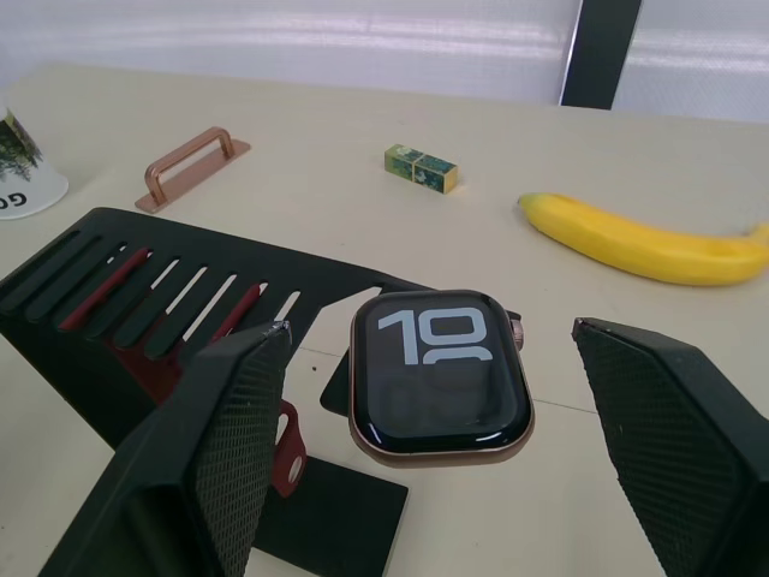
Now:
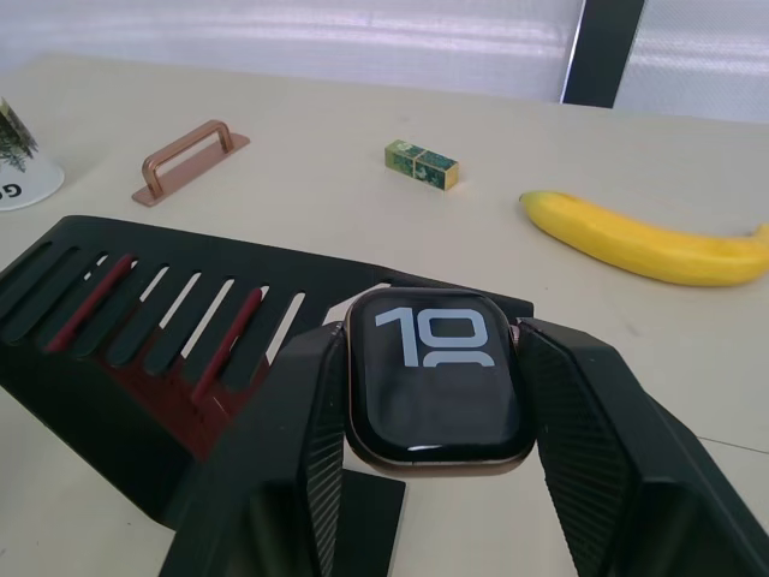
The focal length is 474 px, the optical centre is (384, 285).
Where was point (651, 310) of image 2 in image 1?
[649, 310]
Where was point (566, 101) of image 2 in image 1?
[564, 103]
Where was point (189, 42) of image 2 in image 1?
[190, 50]
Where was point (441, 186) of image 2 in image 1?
[440, 190]
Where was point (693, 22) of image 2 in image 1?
[690, 22]
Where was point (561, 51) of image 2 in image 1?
[559, 52]
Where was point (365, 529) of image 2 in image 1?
[366, 529]
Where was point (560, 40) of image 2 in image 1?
[558, 42]
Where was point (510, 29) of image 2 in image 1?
[507, 32]
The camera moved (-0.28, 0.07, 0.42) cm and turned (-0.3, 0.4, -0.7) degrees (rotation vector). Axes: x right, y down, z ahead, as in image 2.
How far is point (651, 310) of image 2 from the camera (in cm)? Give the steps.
Same point in image 1: (649, 310)
Lens distortion: small
With the camera's turn undone = (649, 310) rotated by (0.3, -0.4, 0.7) degrees = (644, 311)
Parallax in x = 644 - 651 = -7 px, too small to triangulate
Estimated depth ≈ 32.5 cm
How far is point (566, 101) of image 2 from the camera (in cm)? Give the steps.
Same point in image 1: (564, 103)
Lens distortion: small
With the camera's turn undone = (564, 103) rotated by (0.3, -0.4, 0.7) degrees = (563, 103)
Parallax in x = 563 - 566 = -3 px, too small to triangulate
Estimated depth ≈ 67.3 cm
